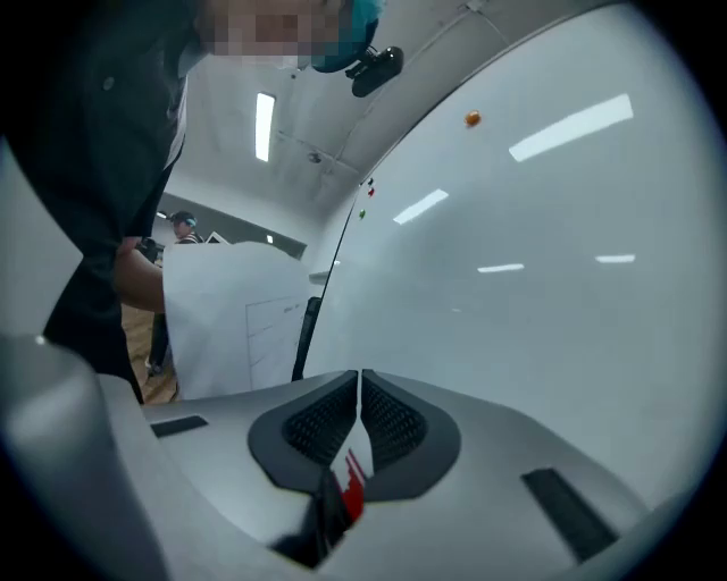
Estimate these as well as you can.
[INFO] closer one (the spot at (369,340), the spot at (381,270)): spot at (369,340)
[INFO] the spot at (326,398) camera depth (cm): 7.8
[INFO] camera proximity the spot at (409,375) vs the spot at (478,394): spot at (478,394)
[INFO] the spot at (507,245) distance from viewpoint (cm): 10.9
